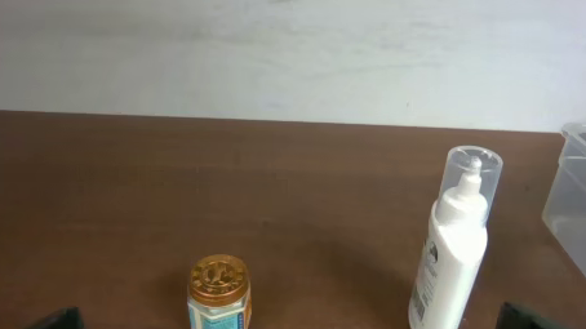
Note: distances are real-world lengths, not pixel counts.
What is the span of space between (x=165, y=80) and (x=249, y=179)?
0.241m

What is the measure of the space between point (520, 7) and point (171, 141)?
0.496 metres

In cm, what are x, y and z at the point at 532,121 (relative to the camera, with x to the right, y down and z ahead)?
(36.1, -6.4, 62.9)

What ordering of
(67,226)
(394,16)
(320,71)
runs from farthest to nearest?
(320,71) > (394,16) > (67,226)

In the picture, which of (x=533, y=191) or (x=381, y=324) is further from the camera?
(x=533, y=191)

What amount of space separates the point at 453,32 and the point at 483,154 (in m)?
0.393

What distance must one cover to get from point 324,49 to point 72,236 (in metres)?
0.394

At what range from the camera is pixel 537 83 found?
59.9 centimetres

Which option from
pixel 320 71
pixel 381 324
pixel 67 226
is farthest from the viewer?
pixel 320 71

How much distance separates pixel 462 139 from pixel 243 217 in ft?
1.158

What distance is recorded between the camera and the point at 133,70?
2.024 feet

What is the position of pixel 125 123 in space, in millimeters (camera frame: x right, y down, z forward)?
(-247, -61, 621)

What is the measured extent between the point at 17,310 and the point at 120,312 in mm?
78

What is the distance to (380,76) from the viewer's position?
0.606 m

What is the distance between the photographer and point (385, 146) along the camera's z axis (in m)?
0.573

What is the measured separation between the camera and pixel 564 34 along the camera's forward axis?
0.563 meters

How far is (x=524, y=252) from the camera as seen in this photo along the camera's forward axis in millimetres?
381

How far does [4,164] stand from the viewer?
1.662ft

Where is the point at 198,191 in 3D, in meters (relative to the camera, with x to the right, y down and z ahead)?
(-0.104, 0.030, 0.459)

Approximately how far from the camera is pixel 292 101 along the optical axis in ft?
2.065

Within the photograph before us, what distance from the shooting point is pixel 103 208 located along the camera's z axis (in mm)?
428

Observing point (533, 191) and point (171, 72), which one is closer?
point (533, 191)

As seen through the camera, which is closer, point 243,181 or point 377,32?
point 243,181
